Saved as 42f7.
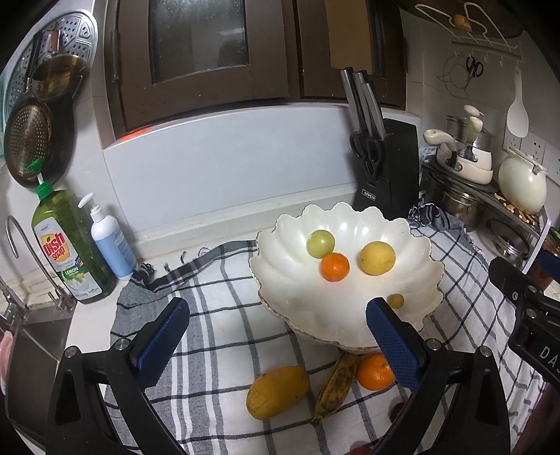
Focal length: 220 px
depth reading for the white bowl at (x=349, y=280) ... 0.326 metres.
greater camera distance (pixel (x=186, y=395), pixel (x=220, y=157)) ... Pixel (x=220, y=157).
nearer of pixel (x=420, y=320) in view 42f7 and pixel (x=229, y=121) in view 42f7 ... Pixel (x=420, y=320) in view 42f7.
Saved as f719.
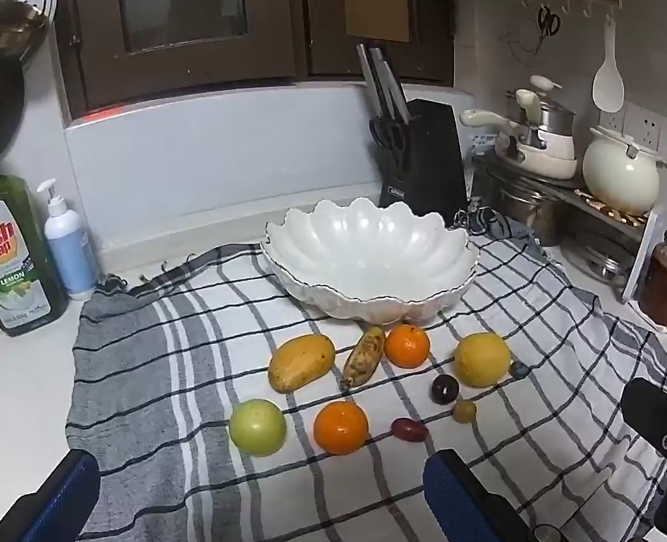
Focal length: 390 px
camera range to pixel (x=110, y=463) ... 0.273 metres.
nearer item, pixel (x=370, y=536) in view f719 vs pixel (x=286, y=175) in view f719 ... Pixel (x=370, y=536) in view f719.
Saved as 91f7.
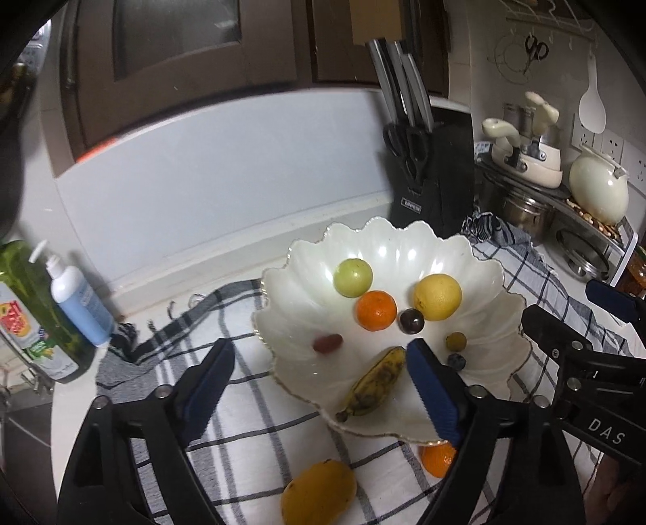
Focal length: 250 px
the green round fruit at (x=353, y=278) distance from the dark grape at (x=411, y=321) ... 0.085 metres.
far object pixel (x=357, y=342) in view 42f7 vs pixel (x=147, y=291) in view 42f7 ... Pixel (x=147, y=291) in view 42f7.
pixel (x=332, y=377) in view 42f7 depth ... 0.193 metres.
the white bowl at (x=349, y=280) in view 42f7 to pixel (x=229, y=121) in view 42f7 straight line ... 0.340 metres.
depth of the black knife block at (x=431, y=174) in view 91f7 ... 0.314 metres.
